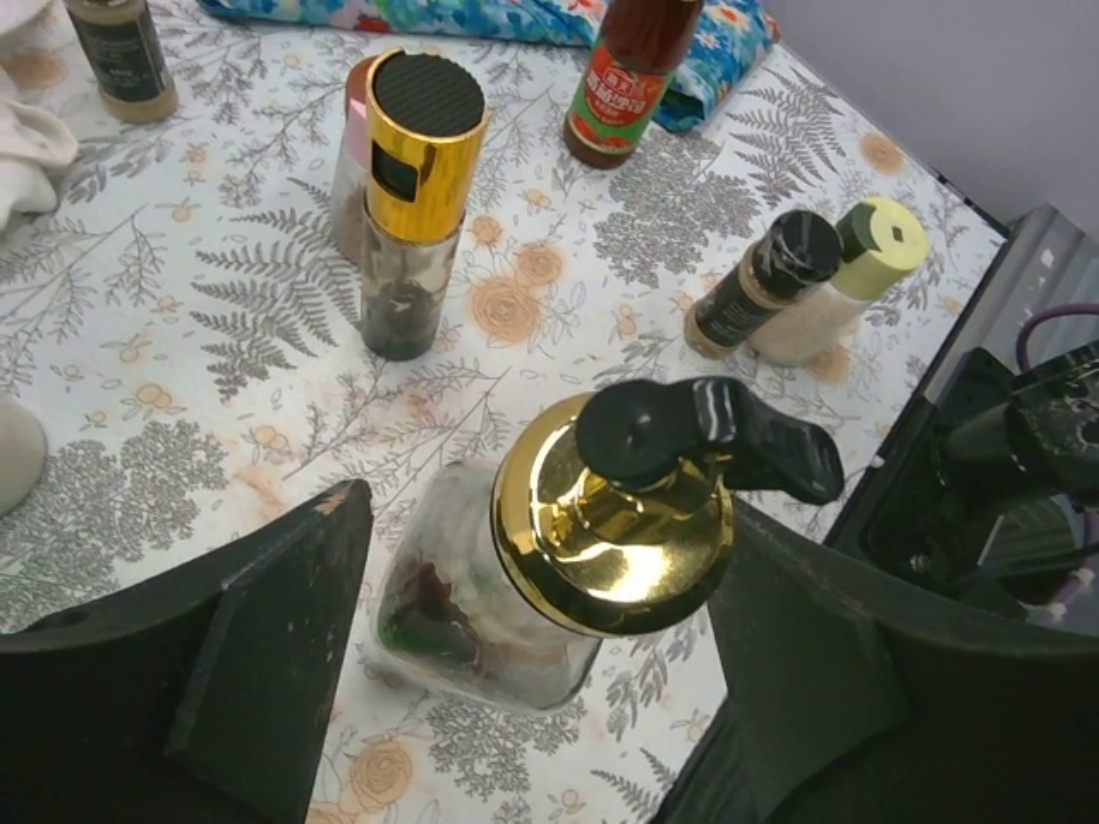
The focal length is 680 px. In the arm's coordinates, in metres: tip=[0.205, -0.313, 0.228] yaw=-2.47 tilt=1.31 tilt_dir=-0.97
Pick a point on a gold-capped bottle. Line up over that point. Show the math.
Gold-capped bottle: pixel (581, 541)
Where the gripper would land: (418, 619)
Offset right in the image ≈ -0.009 m, ignoring height (the point only appears right of the landing spot because of the viewpoint)
Offset up in the image ≈ -0.025 m, ignoring height (the point only appears above the landing spot because of the viewpoint)
Image right, in the arm's axes = (cos(yaw), sin(yaw)) = (cos(-2.47), sin(-2.47)) = (-0.783, -0.622)
Image up, in the arm's axes = (-sin(yaw), cos(yaw)) = (0.622, -0.783)
Move = offset right × image right + offset up × image up = -0.009 × (-0.783, -0.622) + (-0.025) × (0.622, -0.783) = (-0.009, 0.025) m
Target = tip + move = (0.205, -0.313) + (-0.009, 0.025) = (0.196, -0.288) m
Length of the move = √((-0.009)² + 0.025²) = 0.027 m
Lined up before the move (within 0.02 m)? 0.027 ≥ 0.02, so no
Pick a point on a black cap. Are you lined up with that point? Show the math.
Black cap: pixel (799, 253)
Where the gripper would land: (418, 619)
Offset right in the image ≈ 0.161 m
Offset up in the image ≈ 0.169 m
Image right, in the arm's axes = (cos(yaw), sin(yaw)) = (cos(-2.47), sin(-2.47)) = (-0.783, -0.622)
Image up, in the arm's axes = (-sin(yaw), cos(yaw)) = (0.622, -0.783)
Move = offset right × image right + offset up × image up = 0.161 × (-0.783, -0.622) + 0.169 × (0.622, -0.783) = (-0.021, -0.232) m
Target = tip + move = (0.205, -0.313) + (-0.021, -0.232) = (0.184, -0.545) m
Length of the move = √((-0.021)² + (-0.232)²) = 0.233 m
Lined up (within 0.02 m)? 0.233 ≥ 0.02, so no
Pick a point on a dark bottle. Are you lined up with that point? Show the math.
Dark bottle: pixel (643, 43)
Where the gripper would land: (418, 619)
Offset right in the image ≈ 0.086 m
Offset up in the image ≈ 0.298 m
Image right, in the arm's axes = (cos(yaw), sin(yaw)) = (cos(-2.47), sin(-2.47)) = (-0.783, -0.622)
Image up, in the arm's axes = (-sin(yaw), cos(yaw)) = (0.622, -0.783)
Move = offset right × image right + offset up × image up = 0.086 × (-0.783, -0.622) + 0.298 × (0.622, -0.783) = (0.118, -0.287) m
Target = tip + move = (0.205, -0.313) + (0.118, -0.287) = (0.323, -0.600) m
Length of the move = √(0.118² + (-0.287)²) = 0.310 m
Lined up (within 0.02 m)? 0.310 ≥ 0.02, so no
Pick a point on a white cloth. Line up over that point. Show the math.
White cloth: pixel (40, 145)
Where the gripper would land: (418, 619)
Offset right in the image ≈ -0.216 m
Offset up in the image ≈ 0.223 m
Image right, in the arm's axes = (cos(yaw), sin(yaw)) = (cos(-2.47), sin(-2.47)) = (-0.783, -0.622)
Image up, in the arm's axes = (-sin(yaw), cos(yaw)) = (0.622, -0.783)
Move = offset right × image right + offset up × image up = -0.216 × (-0.783, -0.622) + 0.223 × (0.622, -0.783) = (0.308, -0.040) m
Target = tip + move = (0.205, -0.313) + (0.308, -0.040) = (0.513, -0.353) m
Length of the move = √(0.308² + (-0.040)²) = 0.311 m
Lined up before the move (within 0.02 m)? 0.311 ≥ 0.02, so no
